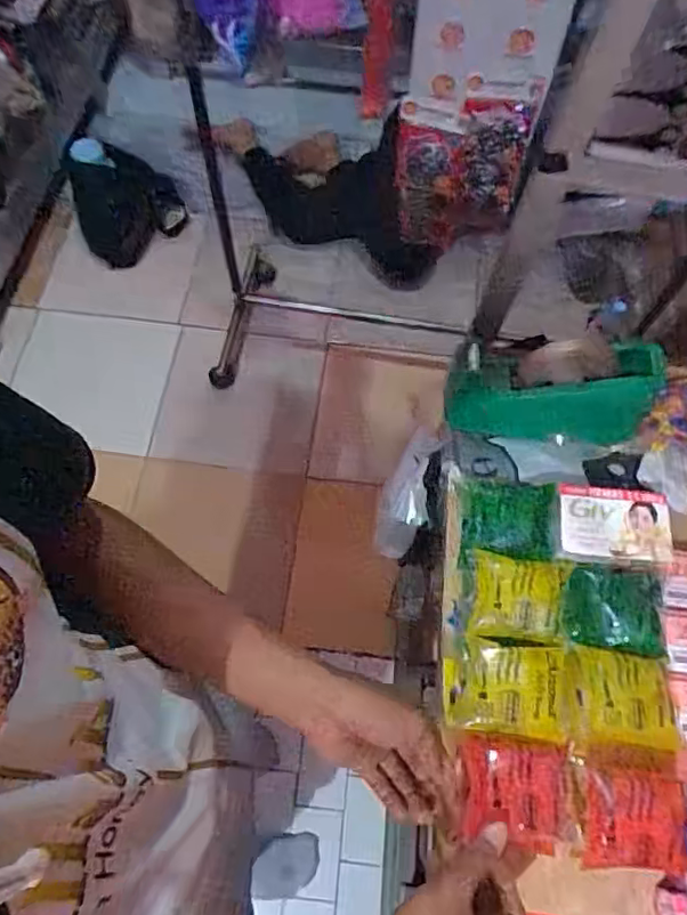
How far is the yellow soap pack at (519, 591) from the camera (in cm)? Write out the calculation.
Opposite edges: (471, 592), (561, 605)
Physical size ≈ 8.0 cm
Size in the image = sqrt((561 - 471)^2 + (605 - 592)^2) = 91 px
Focal length ≈ 640 px
Depth = focal length * physical size / size in the image = 640 * 8.0 / 91 = 56.3 cm
